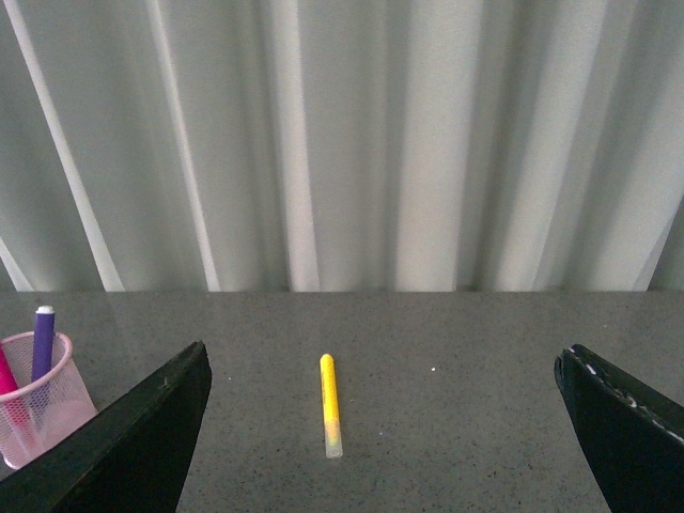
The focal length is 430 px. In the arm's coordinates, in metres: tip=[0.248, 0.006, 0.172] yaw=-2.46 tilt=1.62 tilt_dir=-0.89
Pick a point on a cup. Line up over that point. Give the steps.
Cup: at (31, 413)
Spot straight below the gripper: below the picture
Offset right in the picture ~ -0.277 m
Offset up in the picture ~ 0.179 m
Picture right, in the arm's axes = (cos(yaw), sin(yaw)) = (cos(-2.46), sin(-2.46)) = (-0.777, -0.630)
Picture up, in the arm's axes = (-sin(yaw), cos(yaw)) = (0.630, -0.777)
Move = offset right * picture right + offset up * picture up = -0.277 * (-0.777, -0.630) + 0.179 * (0.630, -0.777) = (0.328, 0.035) m
Goal = tip + move = (0.248, 0.006) + (0.328, 0.035) = (0.576, 0.041) m
Distance to move = sqrt(0.328**2 + 0.035**2) = 0.330 m
Lined up before moving (within 0.02 m)? 0.330 >= 0.02, so no
